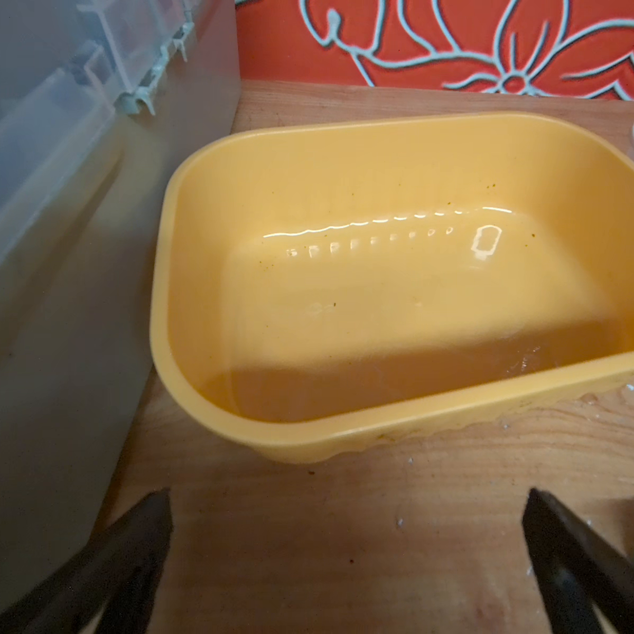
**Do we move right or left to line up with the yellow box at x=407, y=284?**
Right.

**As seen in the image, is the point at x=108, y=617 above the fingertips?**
No.

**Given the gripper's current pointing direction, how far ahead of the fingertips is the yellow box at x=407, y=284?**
14.2 centimeters.

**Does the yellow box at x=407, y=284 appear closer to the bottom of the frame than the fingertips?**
No.

